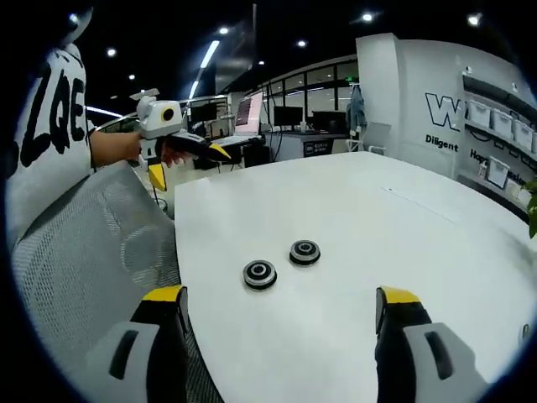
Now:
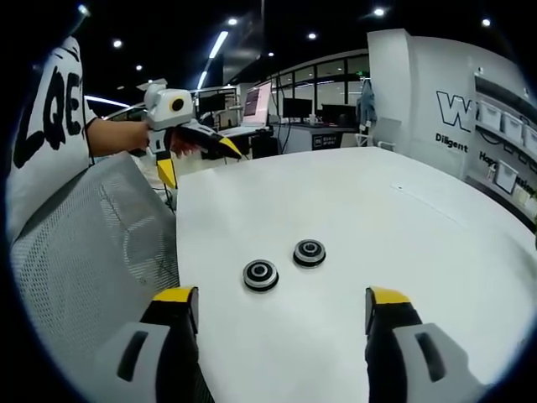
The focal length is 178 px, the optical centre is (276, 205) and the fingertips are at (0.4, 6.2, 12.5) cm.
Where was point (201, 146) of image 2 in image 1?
[192, 153]
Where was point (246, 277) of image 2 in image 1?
[246, 276]
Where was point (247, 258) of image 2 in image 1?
[245, 259]
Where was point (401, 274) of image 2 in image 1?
[396, 271]
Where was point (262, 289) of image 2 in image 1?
[261, 287]
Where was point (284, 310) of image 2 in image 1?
[283, 308]
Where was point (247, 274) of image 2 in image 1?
[247, 274]
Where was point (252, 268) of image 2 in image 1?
[252, 267]
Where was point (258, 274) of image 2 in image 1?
[257, 273]
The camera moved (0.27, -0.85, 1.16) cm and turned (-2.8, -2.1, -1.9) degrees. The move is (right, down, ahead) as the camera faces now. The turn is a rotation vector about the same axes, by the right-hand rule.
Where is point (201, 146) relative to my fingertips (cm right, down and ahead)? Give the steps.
Match in image 1: (192, 153)
Lens distortion: too large to triangulate
Depth by eye ~ 28.1 cm
Right of the camera ~ -13.1 cm
Down from the camera ~ -10.4 cm
Offset = (right, down, depth) - fingertips = (-13.1, -10.4, 28.1) - (0.4, 6.2, 12.5) = (-13.5, -16.6, 15.6) cm
Would the fingertips close on that exact spot? no
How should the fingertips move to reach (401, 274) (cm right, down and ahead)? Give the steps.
Match in image 1: (396, 271)
Lens distortion: too large to triangulate
Depth by eye ~ 19.7 cm
Right of the camera ~ 18.3 cm
Down from the camera ~ 10.1 cm
Offset = (right, down, depth) - fingertips = (18.3, 10.1, 19.7) - (0.4, 6.2, 12.5) = (17.9, 3.9, 7.2) cm
Would the fingertips close on that exact spot? no
